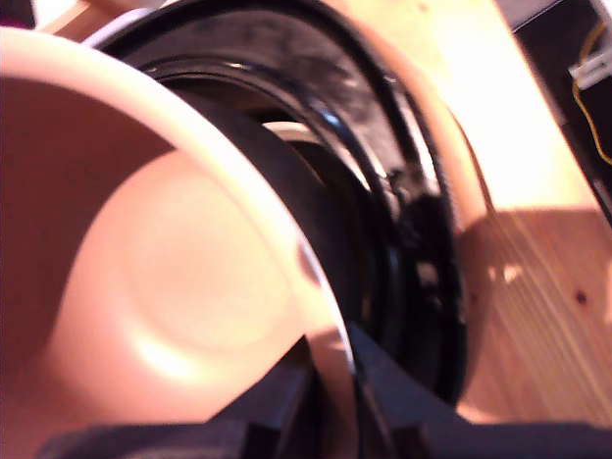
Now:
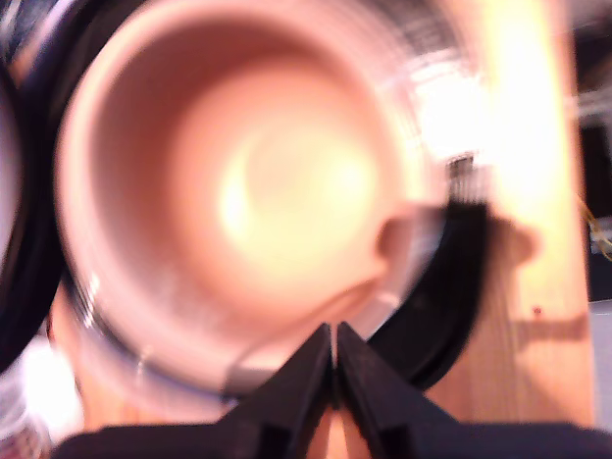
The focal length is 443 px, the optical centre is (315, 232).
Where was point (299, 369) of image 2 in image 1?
on the gripper
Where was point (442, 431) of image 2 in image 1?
on the gripper
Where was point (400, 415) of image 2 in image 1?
on the gripper
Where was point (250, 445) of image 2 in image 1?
on the gripper
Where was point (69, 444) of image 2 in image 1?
on the gripper
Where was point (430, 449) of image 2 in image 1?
on the gripper
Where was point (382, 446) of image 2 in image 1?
on the gripper
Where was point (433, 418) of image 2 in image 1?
on the gripper
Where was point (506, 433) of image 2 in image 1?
on the gripper
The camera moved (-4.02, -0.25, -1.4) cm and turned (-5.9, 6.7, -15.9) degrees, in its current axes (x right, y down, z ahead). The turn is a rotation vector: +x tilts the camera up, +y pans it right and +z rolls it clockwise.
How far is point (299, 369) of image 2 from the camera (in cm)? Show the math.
Same point in image 1: it moves with the camera, so can't triangulate
Depth ≈ 10.0 cm
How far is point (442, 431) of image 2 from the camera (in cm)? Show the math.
Same point in image 1: it moves with the camera, so can't triangulate
Depth ≈ 5.6 cm
